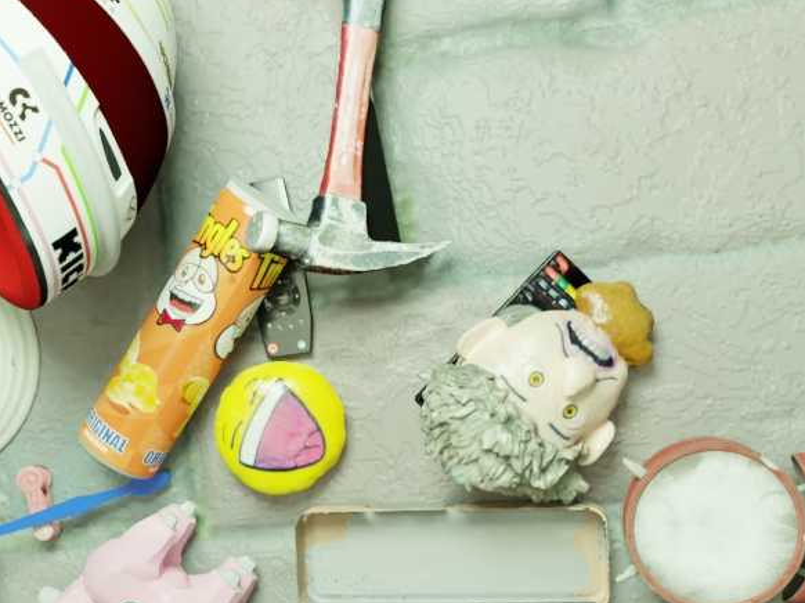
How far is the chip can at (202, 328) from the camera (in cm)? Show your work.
Edges: (282, 182), (107, 466)
Physical span parallel to the image plane ≈ 23.2 cm
Apparent span = √((282 − 107)² + (466 − 182)²) = 334 px
Focal length ≈ 1270 px
Depth = focal length × physical span / apparent span = 1270 × 23.2 / 334 = 88.2 cm
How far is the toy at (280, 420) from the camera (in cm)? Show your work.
Edges: (280, 360), (280, 495)
Physical span parallel to the image plane ≈ 9.5 cm
Apparent span = 495 − 360 = 135 px
Depth = focal length × physical span / apparent span = 1270 × 9.5 / 135 = 89.4 cm
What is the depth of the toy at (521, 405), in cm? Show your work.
Edges: (418, 392), (622, 392)
Physical span parallel to the image plane ≈ 13.2 cm
Apparent span = 622 − 418 = 204 px
Depth = focal length × physical span / apparent span = 1270 × 13.2 / 204 = 82.2 cm
